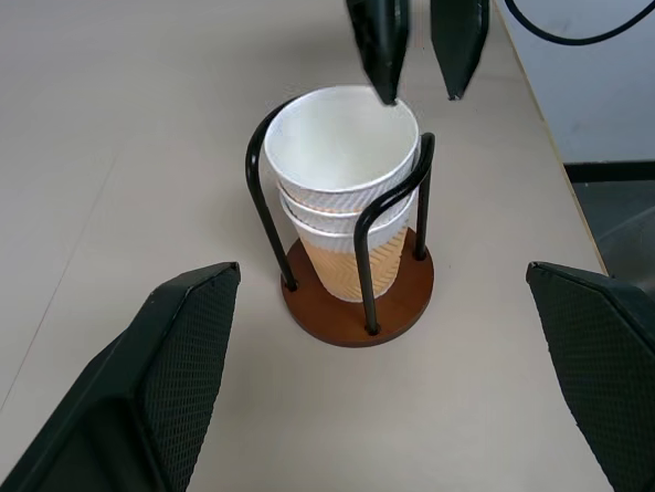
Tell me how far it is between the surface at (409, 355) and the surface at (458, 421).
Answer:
about 4.7 centimeters
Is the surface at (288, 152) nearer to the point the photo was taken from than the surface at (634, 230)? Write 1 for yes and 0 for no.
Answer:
1
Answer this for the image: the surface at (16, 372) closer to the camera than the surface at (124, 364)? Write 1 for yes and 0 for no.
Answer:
0
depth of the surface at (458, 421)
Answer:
about 24.5 centimeters
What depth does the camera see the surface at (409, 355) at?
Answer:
about 26.9 centimeters
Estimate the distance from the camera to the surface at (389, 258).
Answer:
about 24.8 centimeters
